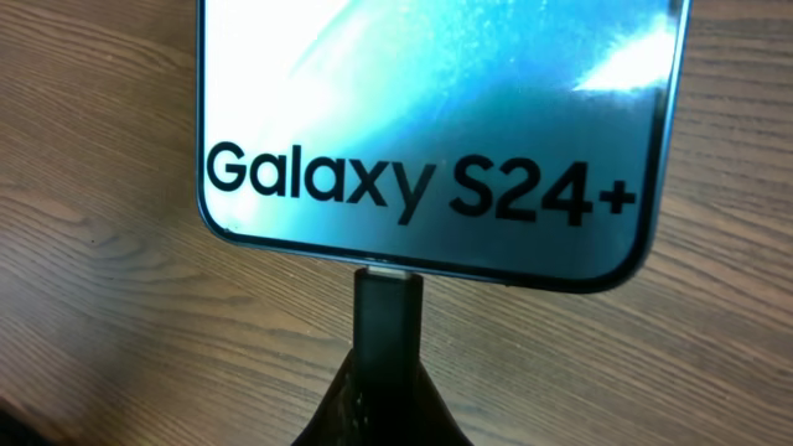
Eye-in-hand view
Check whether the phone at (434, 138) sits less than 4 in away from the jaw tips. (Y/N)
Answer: Y.
